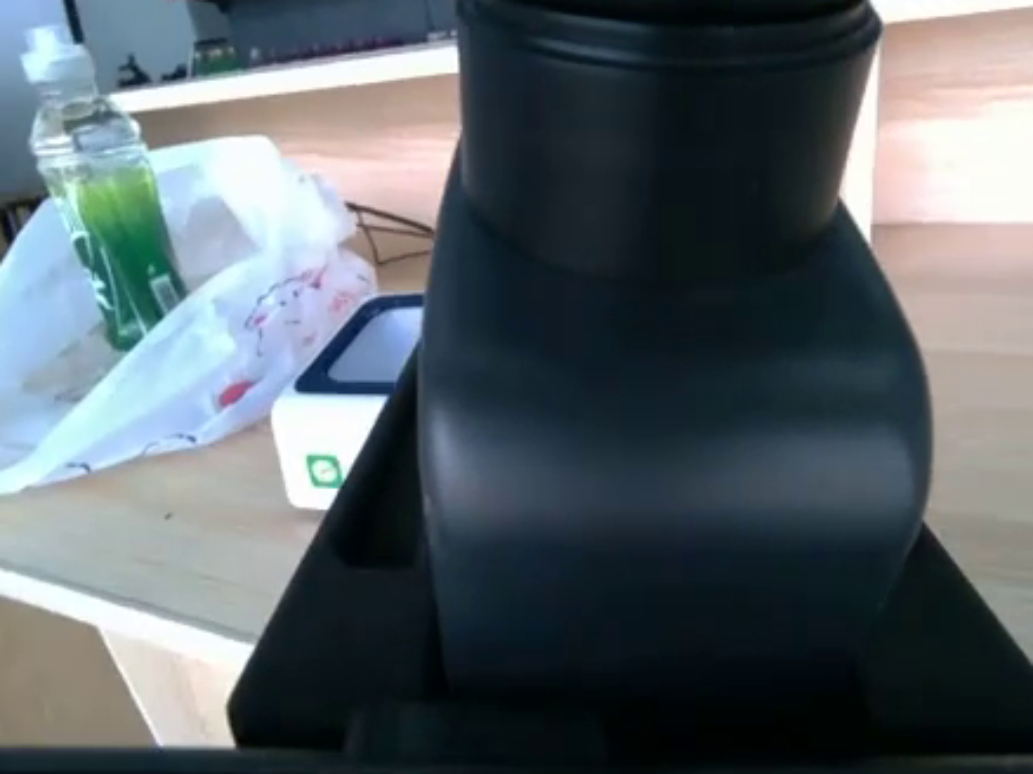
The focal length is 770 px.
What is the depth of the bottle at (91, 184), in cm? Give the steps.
Physical size ~ 6.4 cm
Opposite edges: (56, 199), (148, 162)
Apparent size = sqrt((148 - 56)**2 + (199 - 162)**2) = 99 px
Depth = focal length * physical size / apparent size = 770 * 6.4 / 99 = 49.8 cm
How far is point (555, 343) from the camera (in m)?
0.061
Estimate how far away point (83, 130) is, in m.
0.508
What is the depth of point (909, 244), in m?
0.547
